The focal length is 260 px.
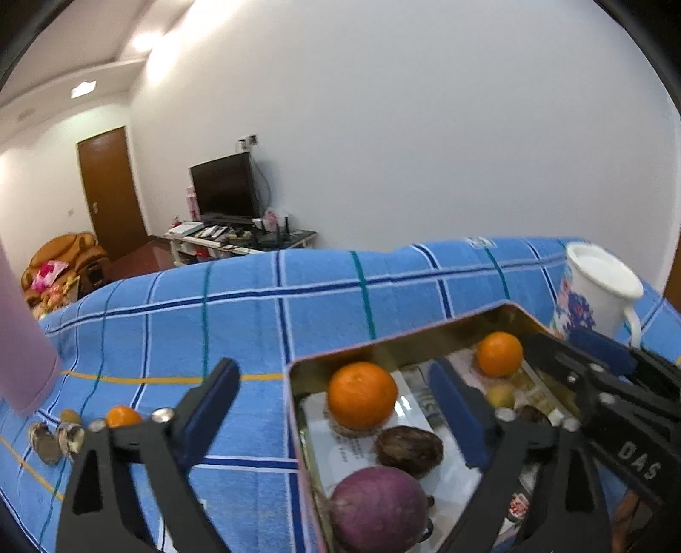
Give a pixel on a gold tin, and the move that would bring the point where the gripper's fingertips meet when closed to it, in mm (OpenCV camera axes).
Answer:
(383,340), offset (35, -1, 42)

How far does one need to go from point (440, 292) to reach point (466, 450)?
7.18 inches

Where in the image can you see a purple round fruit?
[379, 506]

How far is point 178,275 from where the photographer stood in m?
0.254

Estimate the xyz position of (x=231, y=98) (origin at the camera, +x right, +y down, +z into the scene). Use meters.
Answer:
(-0.707, -1.348, 1.347)

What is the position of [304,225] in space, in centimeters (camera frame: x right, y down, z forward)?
(-17.0, -39.9, 154.3)

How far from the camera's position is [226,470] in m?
0.134

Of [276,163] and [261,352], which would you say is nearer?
[261,352]

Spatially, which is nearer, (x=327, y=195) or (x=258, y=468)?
(x=258, y=468)

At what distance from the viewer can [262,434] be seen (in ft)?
0.526

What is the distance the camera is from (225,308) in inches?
9.22

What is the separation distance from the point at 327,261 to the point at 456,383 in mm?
183

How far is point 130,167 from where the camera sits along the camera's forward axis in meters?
2.790

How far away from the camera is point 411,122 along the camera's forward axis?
0.913 metres

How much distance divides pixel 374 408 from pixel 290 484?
0.241 ft

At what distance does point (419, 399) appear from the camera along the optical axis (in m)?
0.174

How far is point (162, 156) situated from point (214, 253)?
5.767ft

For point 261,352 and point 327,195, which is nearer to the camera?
point 261,352

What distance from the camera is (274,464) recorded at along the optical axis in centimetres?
14.1

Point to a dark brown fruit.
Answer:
[408,444]

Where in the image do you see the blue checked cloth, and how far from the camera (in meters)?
[238, 323], 0.230 meters
